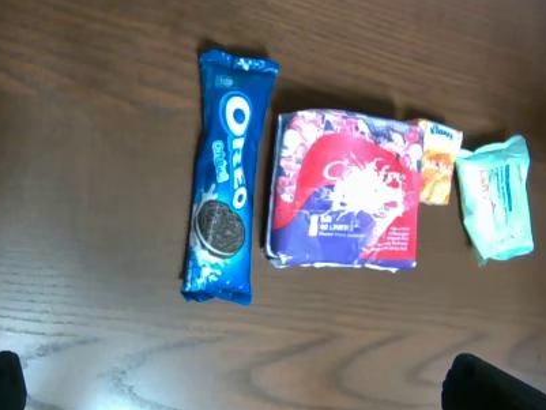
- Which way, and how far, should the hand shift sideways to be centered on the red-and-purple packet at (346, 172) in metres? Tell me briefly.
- Close to 0.089 metres to the right.
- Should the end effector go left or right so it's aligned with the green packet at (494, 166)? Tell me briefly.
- The answer is right.
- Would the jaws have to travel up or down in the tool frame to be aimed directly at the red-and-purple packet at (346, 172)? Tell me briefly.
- Shift down.
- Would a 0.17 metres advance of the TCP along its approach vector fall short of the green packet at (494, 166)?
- Yes
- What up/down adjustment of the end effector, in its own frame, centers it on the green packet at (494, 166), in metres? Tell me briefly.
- Go 0.067 metres down.
